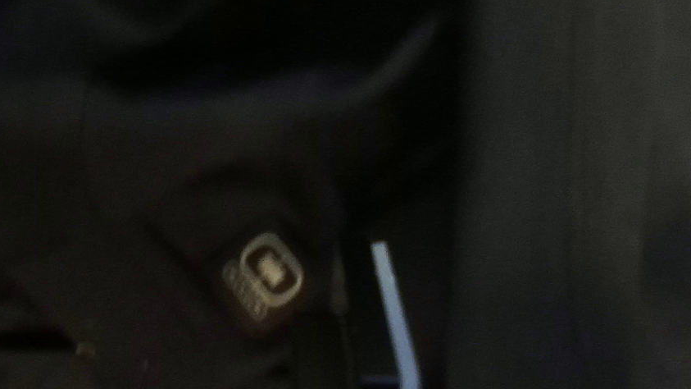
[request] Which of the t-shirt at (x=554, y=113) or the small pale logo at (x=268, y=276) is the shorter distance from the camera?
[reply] the t-shirt
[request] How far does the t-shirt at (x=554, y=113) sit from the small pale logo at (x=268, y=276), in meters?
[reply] 0.084 meters
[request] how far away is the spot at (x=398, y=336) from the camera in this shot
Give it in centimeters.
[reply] 11.7 centimeters
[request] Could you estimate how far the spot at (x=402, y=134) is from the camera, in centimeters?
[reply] 19.3 centimeters
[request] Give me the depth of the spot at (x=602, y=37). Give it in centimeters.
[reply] 16.0 centimeters
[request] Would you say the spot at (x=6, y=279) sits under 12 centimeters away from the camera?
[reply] no
